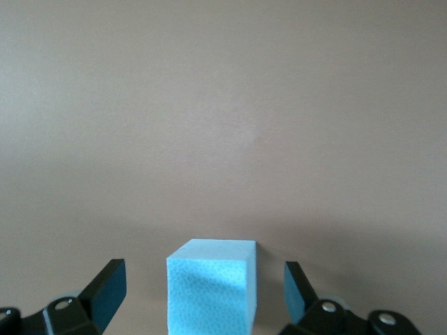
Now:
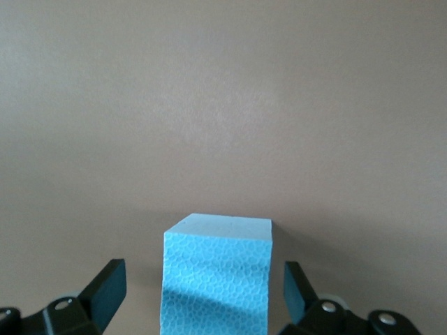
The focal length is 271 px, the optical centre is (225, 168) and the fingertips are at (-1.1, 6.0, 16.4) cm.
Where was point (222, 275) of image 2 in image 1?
[211, 289]
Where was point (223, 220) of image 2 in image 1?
[215, 244]
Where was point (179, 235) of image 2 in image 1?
[178, 259]
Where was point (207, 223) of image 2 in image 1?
[201, 247]
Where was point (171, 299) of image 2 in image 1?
[175, 308]
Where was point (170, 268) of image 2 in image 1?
[173, 285]
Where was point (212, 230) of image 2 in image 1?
[204, 253]
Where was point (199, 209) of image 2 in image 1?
[196, 229]
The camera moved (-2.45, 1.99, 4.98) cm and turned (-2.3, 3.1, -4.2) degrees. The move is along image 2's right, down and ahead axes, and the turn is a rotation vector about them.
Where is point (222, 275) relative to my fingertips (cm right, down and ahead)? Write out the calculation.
Match in image 1: (211, 289)
Lens distortion: small
Without the rotation = (211, 289) rotated by (2.3, -3.1, 4.2) degrees = (188, 275)
Disparity in x = 188 - 222 = -34 px
Pixels from centre = 188 - 225 = -37 px
Depth = (focal length · move right - pixels from centre · move ahead) / disparity = (271 · (-2.45) - (-37) · 4.98) / (-34) = (-663.95 - (-184.26)) / (-34) = -479.69 / (-34) = 14.1 cm
Right of the camera = (x - centre x) · depth / focal length = (222 - 225) · 14.1 / 271 = -0.2 cm
Down from the camera = (y - centre y) · depth / focal length = (275 - 168) · 14.1 / 271 = 5.6 cm
From the fingertips = (right, down, depth) - fingertips = (-0.2, 5.6, 14.1) - (-1.1, 6.0, 16.4) = (0.9, -0.4, -2.3) cm
Would the fingertips close on that exact spot? yes
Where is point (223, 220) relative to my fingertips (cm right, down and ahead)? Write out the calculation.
Match in image 1: (215, 244)
Lens distortion: small
Without the rotation = (215, 244) rotated by (2.3, -3.1, 4.2) degrees = (195, 231)
Disparity in x = 195 - 223 = -28 px
Pixels from centre = 195 - 225 = -30 px
Depth = (focal length · move right - pixels from centre · move ahead) / disparity = (271 · (-2.45) - (-30) · 4.98) / (-28) = (-663.95 - (-149.4)) / (-28) = -514.55 / (-28) = 18.4 cm
Right of the camera = (x - centre x) · depth / focal length = (223 - 225) · 18.4 / 271 = -0.1 cm
Down from the camera = (y - centre y) · depth / focal length = (220 - 168) · 18.4 / 271 = 3.5 cm
From the fingertips = (right, down, depth) - fingertips = (-0.1, 3.5, 18.4) - (-1.1, 6.0, 16.4) = (1.0, -2.5, 2.0) cm
Would the fingertips close on that exact spot? no
